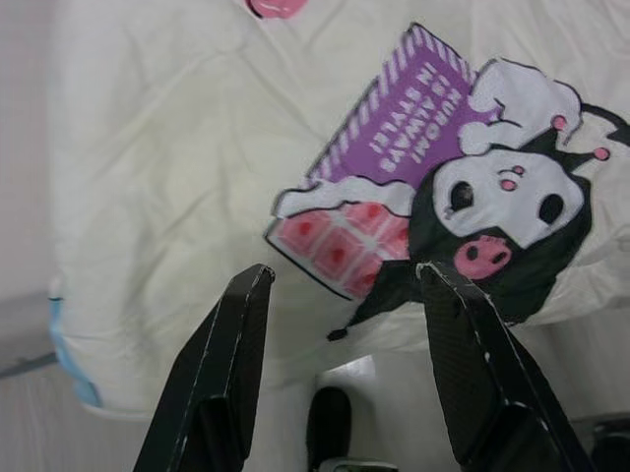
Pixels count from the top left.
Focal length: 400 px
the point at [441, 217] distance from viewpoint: 265mm
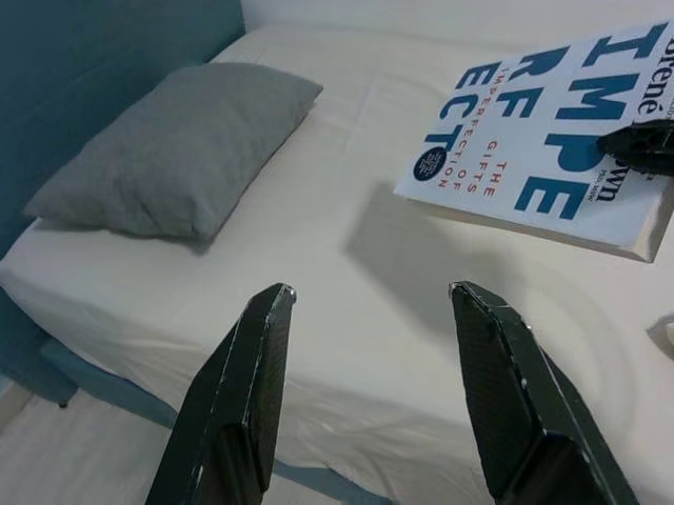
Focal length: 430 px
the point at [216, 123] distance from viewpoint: 555mm
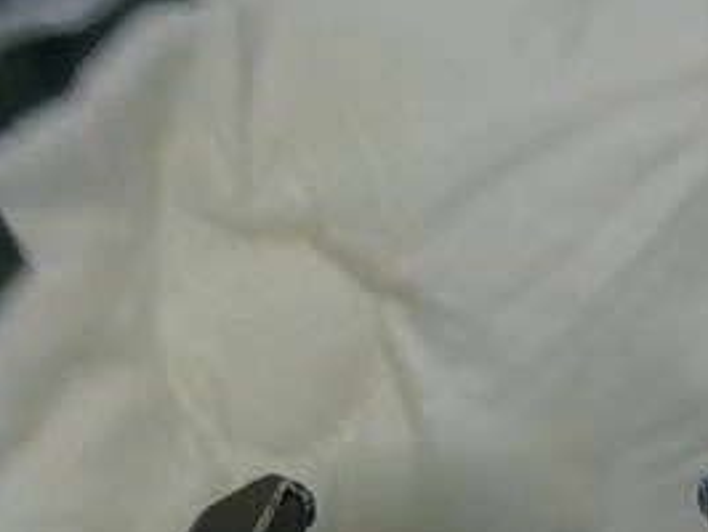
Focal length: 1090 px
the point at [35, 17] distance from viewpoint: 199mm
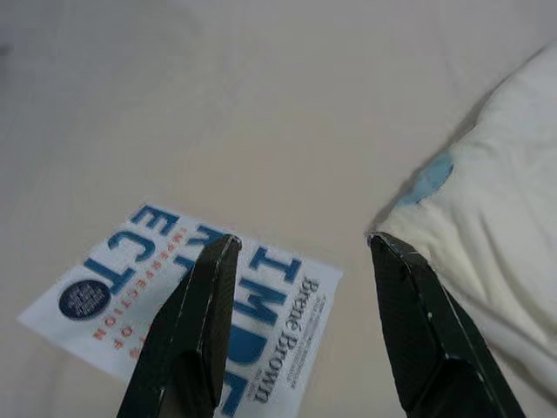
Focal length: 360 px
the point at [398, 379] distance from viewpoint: 84mm
